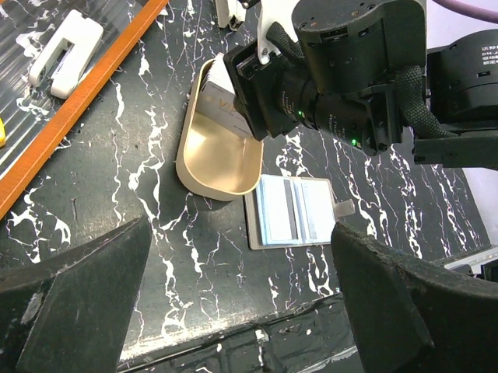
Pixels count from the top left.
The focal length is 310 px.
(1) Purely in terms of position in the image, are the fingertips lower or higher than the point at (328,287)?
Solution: Higher.
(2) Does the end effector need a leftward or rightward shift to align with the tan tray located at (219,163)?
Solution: Left.
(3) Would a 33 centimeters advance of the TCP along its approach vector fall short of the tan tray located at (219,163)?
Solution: No.
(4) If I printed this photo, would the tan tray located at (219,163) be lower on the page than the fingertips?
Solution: No.
